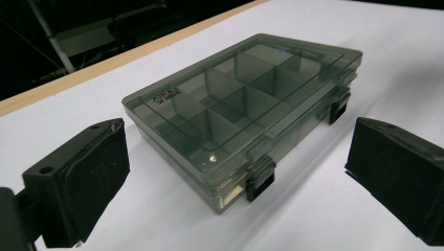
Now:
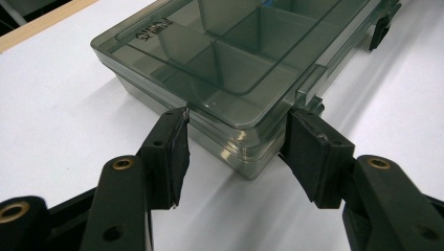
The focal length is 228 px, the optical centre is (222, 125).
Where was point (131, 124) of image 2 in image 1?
[140, 161]
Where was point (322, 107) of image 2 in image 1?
[272, 165]
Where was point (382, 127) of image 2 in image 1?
[327, 184]
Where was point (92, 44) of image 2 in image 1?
[123, 101]
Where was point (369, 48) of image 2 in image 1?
[329, 122]
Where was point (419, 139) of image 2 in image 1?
[352, 197]
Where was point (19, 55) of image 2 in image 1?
[66, 98]
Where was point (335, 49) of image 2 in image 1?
[285, 125]
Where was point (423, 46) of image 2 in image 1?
hidden
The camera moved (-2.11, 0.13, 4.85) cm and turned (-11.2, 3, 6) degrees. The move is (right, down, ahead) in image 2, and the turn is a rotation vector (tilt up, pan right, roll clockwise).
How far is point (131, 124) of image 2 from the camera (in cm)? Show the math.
In image 1: (140, 161)
Lens distortion: small
Without the rotation = (140, 161) rotated by (11.2, -3, -6) degrees = (130, 125)
Disparity in x = 130 − 131 = -1 px, too small to triangulate
Estimated depth ≈ 16.4 cm
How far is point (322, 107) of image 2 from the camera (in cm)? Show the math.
In image 1: (272, 165)
Lens distortion: small
Without the rotation = (272, 165) rotated by (11.2, -3, -6) degrees = (261, 115)
Disparity in x = 261 − 322 = -61 px
Pixels from centre = 261 − 222 = 39 px
Depth = (focal length × move right − pixels from centre × move ahead) ÷ disparity = (228 × (-2.11) − 39 × 4.85) ÷ (-61) = (-481.08 − 189.15) ÷ (-61) = -670.23 ÷ (-61) = 11.0 cm
